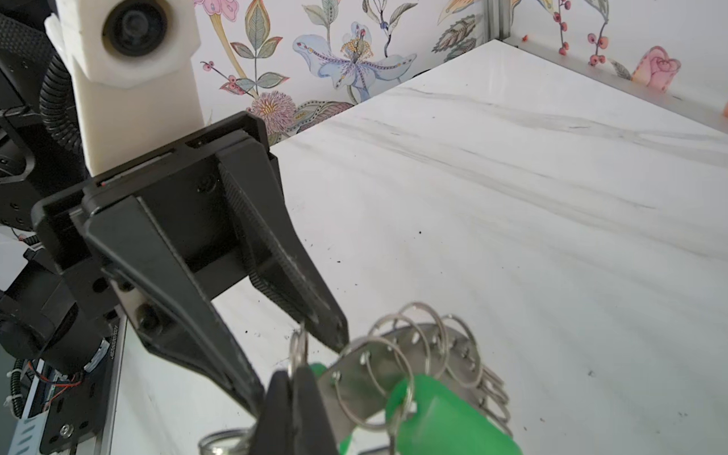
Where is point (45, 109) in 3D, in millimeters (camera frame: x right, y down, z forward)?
(-151, -52, 151)

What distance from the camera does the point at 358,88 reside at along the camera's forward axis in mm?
728

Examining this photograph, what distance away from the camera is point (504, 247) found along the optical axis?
43.2 centimetres

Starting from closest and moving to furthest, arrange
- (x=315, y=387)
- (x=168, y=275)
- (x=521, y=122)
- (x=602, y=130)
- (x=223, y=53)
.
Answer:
(x=315, y=387) → (x=168, y=275) → (x=602, y=130) → (x=521, y=122) → (x=223, y=53)

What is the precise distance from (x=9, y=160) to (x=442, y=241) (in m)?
0.396

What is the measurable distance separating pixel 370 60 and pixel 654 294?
0.523m

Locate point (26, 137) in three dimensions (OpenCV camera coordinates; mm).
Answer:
(-182, -44, 172)

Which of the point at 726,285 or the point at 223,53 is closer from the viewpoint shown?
the point at 726,285

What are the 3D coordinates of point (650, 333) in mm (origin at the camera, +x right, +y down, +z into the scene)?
(215, 73, 358)

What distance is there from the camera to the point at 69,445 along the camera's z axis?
370 mm

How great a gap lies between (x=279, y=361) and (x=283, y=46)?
483 mm

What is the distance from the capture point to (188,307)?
0.368 feet

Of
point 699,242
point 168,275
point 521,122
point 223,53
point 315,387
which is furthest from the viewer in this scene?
point 223,53

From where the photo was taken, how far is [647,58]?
0.552 meters

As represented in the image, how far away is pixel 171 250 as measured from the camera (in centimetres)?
12.1

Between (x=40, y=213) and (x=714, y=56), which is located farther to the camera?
(x=714, y=56)

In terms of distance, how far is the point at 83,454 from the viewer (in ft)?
1.208

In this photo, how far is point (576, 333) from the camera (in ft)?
1.203

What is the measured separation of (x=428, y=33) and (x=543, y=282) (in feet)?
1.642

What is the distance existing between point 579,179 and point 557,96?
15.9 cm

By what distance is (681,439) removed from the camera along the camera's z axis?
315 millimetres

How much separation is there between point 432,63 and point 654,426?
2.010 ft

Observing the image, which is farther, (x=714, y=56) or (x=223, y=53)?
(x=223, y=53)
